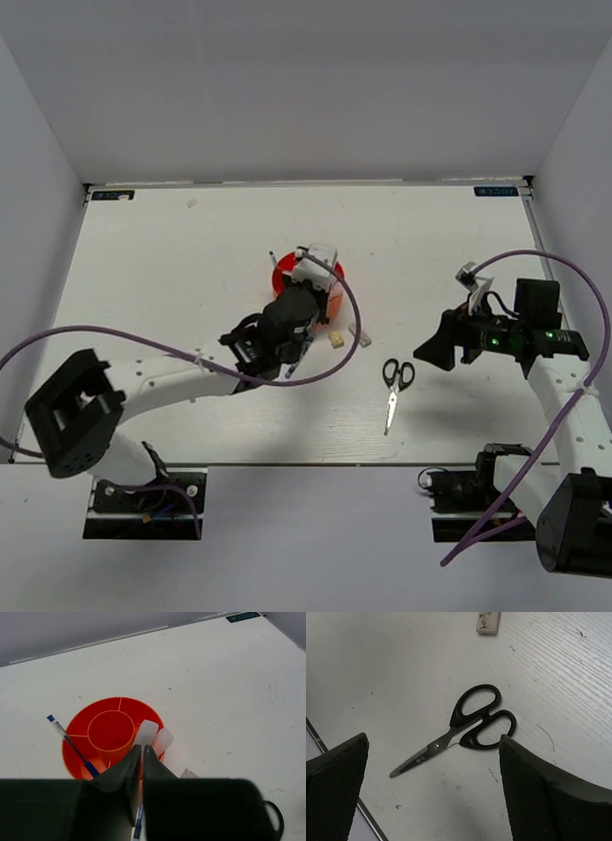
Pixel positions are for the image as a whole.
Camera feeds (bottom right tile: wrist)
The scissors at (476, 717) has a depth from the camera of 27.5 centimeters.
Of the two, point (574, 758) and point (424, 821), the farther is point (424, 821).
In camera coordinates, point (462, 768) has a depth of 28.5 centimeters.
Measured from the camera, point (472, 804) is 27.9 centimeters away.
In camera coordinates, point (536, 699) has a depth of 26.0 centimeters.
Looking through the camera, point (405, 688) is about 31.7 centimeters away.
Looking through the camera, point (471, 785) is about 28.1 centimeters away.
